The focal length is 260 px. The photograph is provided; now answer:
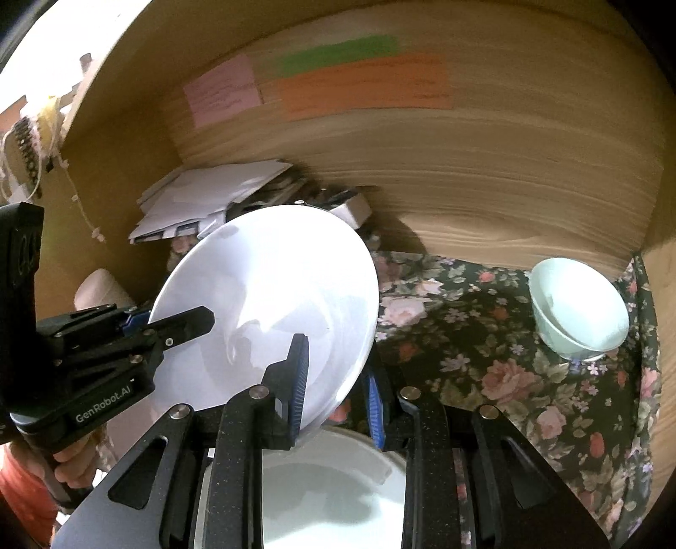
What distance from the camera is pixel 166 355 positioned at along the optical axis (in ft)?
0.445

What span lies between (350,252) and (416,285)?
0.213 metres

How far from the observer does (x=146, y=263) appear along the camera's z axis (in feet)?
1.205

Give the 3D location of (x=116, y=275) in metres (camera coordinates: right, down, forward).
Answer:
(-0.347, -0.007, 0.315)

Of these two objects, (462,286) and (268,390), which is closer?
(268,390)

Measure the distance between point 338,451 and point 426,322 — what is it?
0.163 metres

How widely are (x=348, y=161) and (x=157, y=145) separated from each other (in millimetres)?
355

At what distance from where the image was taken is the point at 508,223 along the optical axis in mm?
270

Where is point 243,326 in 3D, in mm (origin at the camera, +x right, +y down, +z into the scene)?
(-61, 32, 170)

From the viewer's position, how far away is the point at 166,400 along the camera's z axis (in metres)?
0.117

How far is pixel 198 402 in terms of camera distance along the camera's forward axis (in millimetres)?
130

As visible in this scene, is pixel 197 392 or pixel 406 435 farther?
pixel 197 392

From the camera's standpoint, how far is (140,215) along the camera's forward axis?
35.2 cm

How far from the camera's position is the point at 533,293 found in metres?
0.219

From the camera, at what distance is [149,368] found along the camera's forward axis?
99 millimetres

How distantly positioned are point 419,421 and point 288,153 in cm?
35.6

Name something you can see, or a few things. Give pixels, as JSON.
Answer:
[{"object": "pale green bowl", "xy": [579, 308]}]
